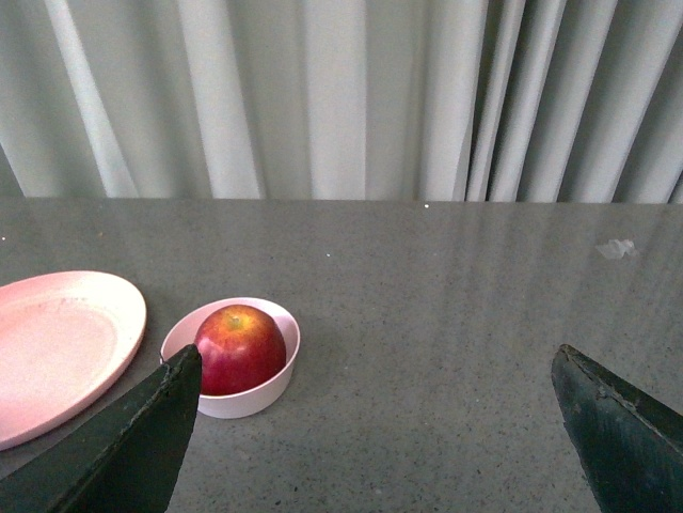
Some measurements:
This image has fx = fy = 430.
bowl position in the image:
[280, 374]
camera range to the apple (cm):
33.5
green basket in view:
no
plate pixel:
[59, 346]
